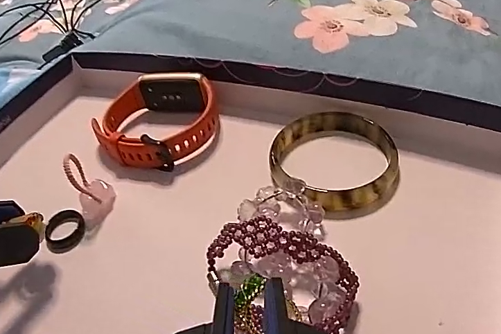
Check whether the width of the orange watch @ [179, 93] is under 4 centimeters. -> no
